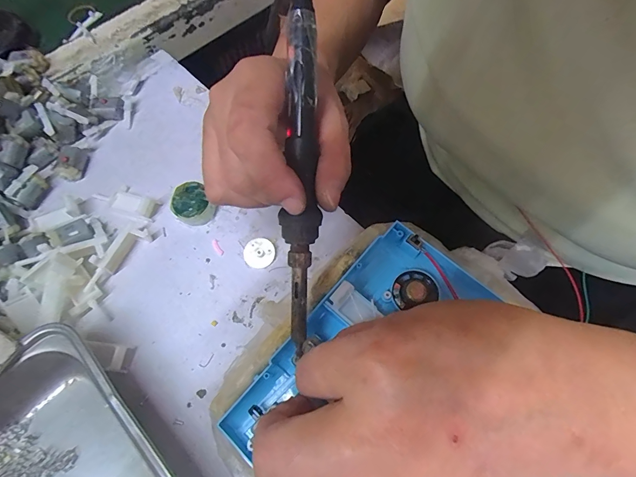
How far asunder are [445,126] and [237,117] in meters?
0.15

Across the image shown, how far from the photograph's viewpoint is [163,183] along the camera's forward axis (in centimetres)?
29.9

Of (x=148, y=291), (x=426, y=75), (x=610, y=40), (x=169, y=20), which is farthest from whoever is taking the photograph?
(x=169, y=20)

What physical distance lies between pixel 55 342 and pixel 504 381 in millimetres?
242

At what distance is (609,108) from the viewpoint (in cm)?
15.9

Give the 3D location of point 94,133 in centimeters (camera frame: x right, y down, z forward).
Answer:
(-20.2, -9.5, 31.4)

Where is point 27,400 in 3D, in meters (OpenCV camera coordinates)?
(-0.186, 0.104, 0.223)

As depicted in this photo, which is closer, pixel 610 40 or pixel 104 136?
pixel 610 40

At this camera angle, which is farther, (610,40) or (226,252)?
(226,252)

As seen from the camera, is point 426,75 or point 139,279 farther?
point 139,279

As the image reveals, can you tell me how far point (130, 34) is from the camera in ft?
1.16

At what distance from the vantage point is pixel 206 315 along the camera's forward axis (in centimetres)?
25.6

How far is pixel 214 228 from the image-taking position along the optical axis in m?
0.28

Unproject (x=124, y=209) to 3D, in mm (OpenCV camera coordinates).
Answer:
(-161, -24, 289)

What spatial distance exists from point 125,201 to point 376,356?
0.26m

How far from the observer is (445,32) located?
0.20 metres

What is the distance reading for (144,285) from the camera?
0.867 ft

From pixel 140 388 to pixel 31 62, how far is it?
0.31m

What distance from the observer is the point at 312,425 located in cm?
12.1

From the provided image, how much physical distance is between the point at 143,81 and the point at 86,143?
8.4cm

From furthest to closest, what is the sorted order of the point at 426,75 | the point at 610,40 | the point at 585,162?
the point at 426,75, the point at 585,162, the point at 610,40

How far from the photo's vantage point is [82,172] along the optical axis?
30.1 centimetres

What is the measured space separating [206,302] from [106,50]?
278 millimetres
